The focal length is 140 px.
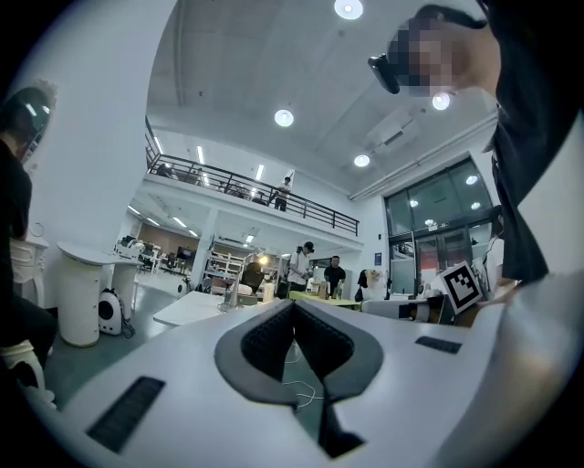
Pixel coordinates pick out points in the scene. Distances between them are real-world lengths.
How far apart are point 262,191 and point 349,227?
11.607 ft

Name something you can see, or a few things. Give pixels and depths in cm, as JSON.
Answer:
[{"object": "lamp", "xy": [235, 294], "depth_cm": 77.9}]

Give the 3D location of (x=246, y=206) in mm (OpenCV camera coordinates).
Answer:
(-1192, -732, 3544)

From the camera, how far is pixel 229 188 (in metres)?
3.662

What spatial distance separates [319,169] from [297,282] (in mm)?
4443

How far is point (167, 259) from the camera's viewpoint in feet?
17.675

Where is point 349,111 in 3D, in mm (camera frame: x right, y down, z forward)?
(1832, -3815, 3297)

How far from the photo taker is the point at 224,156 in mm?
5351

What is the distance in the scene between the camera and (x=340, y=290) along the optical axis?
2.046 metres

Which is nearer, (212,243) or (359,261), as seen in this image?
(212,243)

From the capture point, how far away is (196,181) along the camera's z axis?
11.552 ft

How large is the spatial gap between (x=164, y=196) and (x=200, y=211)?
1.122 meters

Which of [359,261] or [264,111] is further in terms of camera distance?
[359,261]

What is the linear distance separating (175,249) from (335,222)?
299.63 inches

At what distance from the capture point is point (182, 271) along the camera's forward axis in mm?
5697

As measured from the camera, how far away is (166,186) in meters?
2.811

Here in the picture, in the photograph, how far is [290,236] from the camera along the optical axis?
4.594 meters

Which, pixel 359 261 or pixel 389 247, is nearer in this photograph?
pixel 389 247
